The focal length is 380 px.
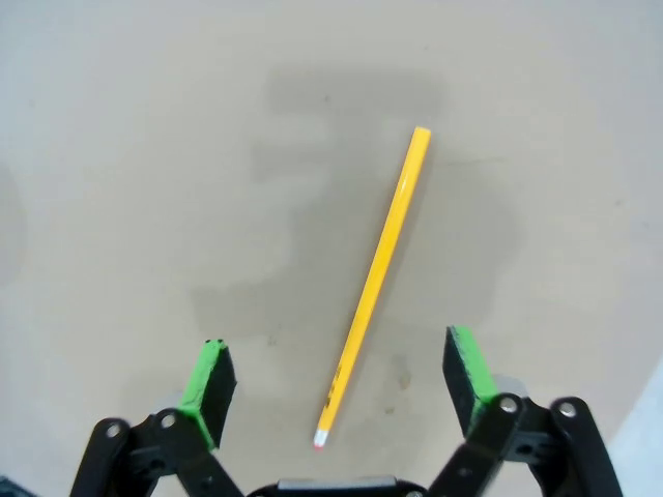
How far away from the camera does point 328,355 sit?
7.75 inches

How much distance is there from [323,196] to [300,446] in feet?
0.517

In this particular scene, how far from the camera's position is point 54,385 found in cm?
20.4

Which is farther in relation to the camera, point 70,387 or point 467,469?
point 70,387

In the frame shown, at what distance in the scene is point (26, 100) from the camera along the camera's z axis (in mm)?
148

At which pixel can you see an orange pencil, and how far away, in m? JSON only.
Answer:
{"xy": [377, 286], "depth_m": 0.180}

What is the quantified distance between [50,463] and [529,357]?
401 mm

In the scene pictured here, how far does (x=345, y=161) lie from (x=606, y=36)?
0.569ft

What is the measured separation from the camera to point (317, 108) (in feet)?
0.523

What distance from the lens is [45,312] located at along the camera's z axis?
7.31 inches

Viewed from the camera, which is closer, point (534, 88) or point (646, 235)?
point (534, 88)

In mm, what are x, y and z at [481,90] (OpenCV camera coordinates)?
(71, -79, 158)

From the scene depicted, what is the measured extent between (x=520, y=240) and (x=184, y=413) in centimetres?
17.3

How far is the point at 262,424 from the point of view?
0.212m

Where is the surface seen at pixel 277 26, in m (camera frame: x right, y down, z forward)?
(-0.025, -0.104, 0.147)

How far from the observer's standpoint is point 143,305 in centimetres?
18.6

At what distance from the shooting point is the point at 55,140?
156mm

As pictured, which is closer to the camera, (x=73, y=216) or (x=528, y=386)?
(x=73, y=216)
